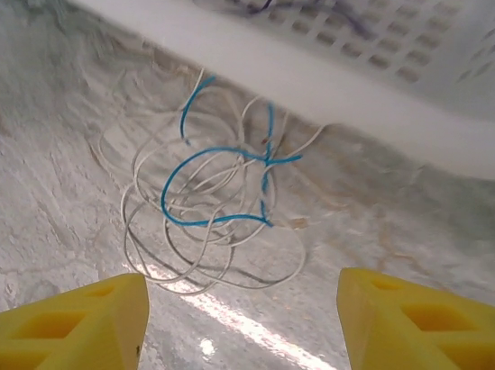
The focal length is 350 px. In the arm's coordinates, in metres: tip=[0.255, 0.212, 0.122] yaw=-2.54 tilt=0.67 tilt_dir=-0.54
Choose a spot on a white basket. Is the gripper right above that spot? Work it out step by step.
White basket: at (434, 86)
Spot straight below the gripper: (302, 246)
Offset right in the picture ~ 0.071 m
Offset up in the picture ~ 0.080 m
Picture right, in the arm's axes = (cos(yaw), sin(yaw)) = (cos(-2.54), sin(-2.54)) = (-0.824, -0.566)
Picture up, in the arm's axes = (-sin(yaw), cos(yaw)) = (0.566, -0.824)
Move = offset right * picture right + offset up * picture up = 0.071 * (-0.824, -0.566) + 0.080 * (0.566, -0.824) = (-0.013, -0.106) m
New position = tip + move = (0.255, 0.212) + (-0.013, -0.106) = (0.242, 0.106) m
Length of the move = sqrt((-0.013)**2 + (-0.106)**2) = 0.107 m
Lined up (within 0.02 m)? 0.107 >= 0.02, so no
